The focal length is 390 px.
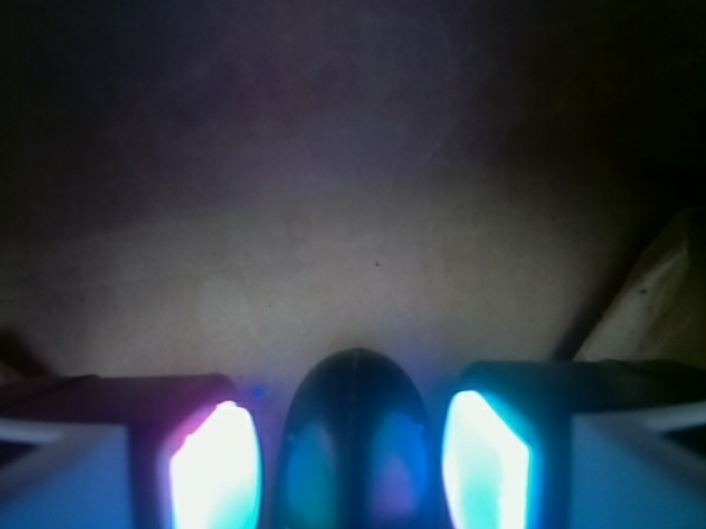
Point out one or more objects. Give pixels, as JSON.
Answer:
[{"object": "plastic pickle", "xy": [353, 459]}]

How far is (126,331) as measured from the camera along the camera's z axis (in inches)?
3.29

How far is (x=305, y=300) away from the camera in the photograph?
0.09 meters

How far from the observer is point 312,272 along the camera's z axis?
0.09 meters

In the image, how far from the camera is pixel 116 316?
83 mm

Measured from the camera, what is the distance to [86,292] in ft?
0.27

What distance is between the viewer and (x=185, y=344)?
8.5 cm

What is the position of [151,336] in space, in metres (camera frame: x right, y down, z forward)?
(-0.045, 0.016, 0.084)

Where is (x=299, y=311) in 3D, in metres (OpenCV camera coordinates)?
(-0.012, 0.011, 0.088)

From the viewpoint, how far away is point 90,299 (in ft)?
0.27

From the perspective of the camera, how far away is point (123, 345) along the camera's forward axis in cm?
8.4
